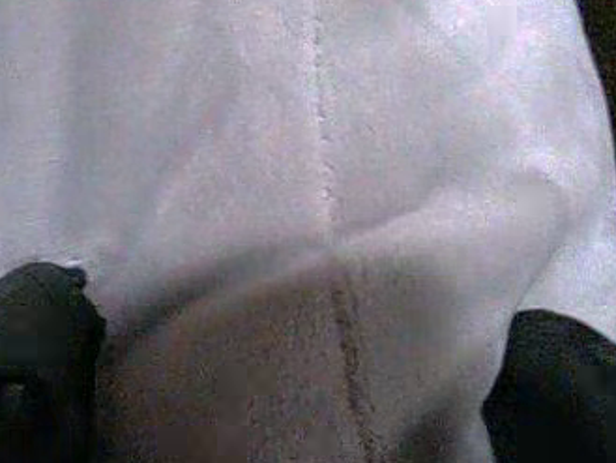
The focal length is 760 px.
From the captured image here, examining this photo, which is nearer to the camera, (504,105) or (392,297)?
(392,297)

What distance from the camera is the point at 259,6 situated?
0.09m

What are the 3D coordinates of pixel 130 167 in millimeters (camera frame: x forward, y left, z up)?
(91, 22, 8)

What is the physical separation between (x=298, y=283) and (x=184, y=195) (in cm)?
1.8

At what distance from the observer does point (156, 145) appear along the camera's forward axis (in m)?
0.09

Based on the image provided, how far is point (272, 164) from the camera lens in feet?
0.28

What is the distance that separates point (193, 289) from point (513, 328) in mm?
35

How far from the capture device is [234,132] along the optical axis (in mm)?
86

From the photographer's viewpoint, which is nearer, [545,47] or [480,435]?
[480,435]

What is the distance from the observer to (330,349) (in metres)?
0.08

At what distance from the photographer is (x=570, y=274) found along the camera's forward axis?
10.0cm

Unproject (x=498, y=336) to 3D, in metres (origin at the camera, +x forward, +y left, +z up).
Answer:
(0.083, -0.020, -0.011)

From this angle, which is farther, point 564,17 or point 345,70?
point 564,17

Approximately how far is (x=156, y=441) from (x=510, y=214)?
1.87 inches

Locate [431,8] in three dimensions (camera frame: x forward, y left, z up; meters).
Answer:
(0.099, -0.015, 0.027)

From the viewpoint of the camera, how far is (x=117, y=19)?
95 mm

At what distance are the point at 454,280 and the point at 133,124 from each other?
42mm

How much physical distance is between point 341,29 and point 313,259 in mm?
29

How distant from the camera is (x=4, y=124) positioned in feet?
0.33

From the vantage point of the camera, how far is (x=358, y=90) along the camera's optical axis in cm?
8.8

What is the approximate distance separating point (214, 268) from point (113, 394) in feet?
0.06
